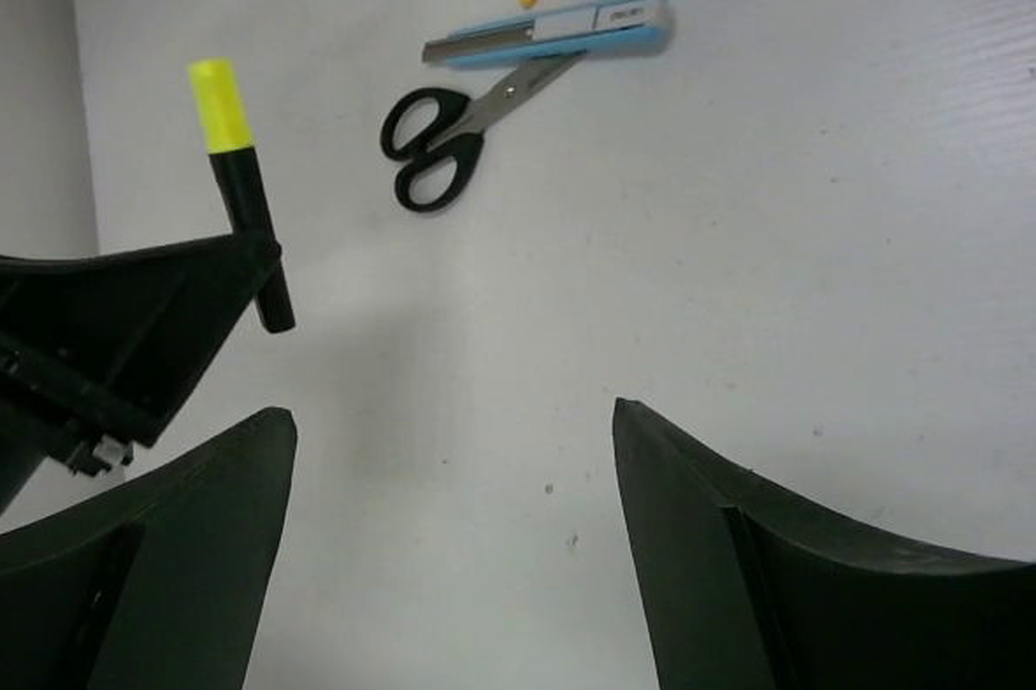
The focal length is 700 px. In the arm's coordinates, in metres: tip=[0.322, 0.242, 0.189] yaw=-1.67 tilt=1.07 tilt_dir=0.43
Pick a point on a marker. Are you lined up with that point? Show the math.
Marker: pixel (248, 201)
Where the gripper would land, going straight down: (750, 369)
Gap right in the image ≈ -0.136 m
Gap up in the image ≈ 0.067 m
Image right, in the arm's axes = (cos(yaw), sin(yaw)) = (cos(-1.67), sin(-1.67)) = (-0.099, -0.995)
Image up, in the arm's axes = (-sin(yaw), cos(yaw)) = (0.995, -0.099)
Move = gap right · image right + gap up · image up = -0.136 · (-0.099, -0.995) + 0.067 · (0.995, -0.099) = (0.080, 0.129) m
Target = tip + move = (0.322, 0.242) + (0.080, 0.129) = (0.402, 0.371) m
Distance to move = √(0.080² + 0.129²) = 0.152 m
Lined up (within 0.02 m)? 0.152 ≥ 0.02, so no
